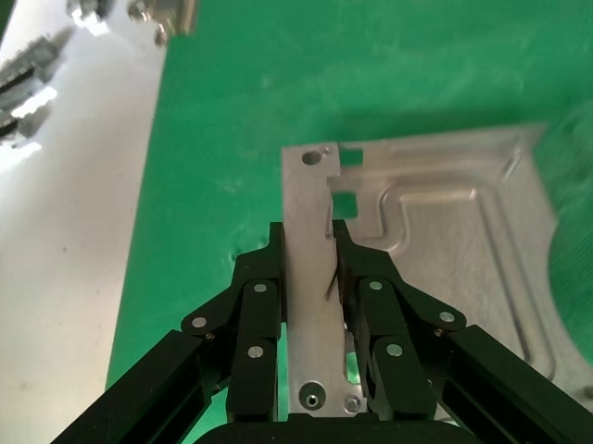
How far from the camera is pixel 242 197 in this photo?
0.24 metres

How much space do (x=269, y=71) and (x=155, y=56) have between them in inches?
11.88

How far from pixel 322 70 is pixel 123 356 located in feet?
0.70

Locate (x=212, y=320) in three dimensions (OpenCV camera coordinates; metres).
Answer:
(-0.023, 0.027, 0.109)

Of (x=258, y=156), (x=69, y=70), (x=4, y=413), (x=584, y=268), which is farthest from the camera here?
(x=69, y=70)

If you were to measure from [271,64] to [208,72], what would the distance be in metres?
0.05

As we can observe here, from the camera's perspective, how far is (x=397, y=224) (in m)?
0.20

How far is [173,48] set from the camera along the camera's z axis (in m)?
0.30

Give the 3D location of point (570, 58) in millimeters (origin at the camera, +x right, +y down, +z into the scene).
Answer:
(135, -81, 204)

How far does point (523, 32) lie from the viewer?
21.6cm

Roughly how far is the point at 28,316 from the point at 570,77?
0.53 meters

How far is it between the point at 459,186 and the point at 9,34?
0.78 m

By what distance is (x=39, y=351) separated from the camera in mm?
419

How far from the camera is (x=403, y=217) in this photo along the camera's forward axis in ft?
0.65

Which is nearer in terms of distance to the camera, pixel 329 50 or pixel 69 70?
pixel 329 50

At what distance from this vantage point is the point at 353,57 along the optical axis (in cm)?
24.8

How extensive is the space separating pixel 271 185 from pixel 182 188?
0.06 m

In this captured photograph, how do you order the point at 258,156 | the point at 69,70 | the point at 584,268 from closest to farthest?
the point at 584,268, the point at 258,156, the point at 69,70

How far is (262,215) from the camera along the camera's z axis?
0.23 meters

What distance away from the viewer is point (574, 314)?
0.17 m

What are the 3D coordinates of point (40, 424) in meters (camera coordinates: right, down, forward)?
(-0.257, 0.203, 0.388)

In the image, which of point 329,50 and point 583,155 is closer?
point 583,155

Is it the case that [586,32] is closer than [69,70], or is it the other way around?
[586,32]
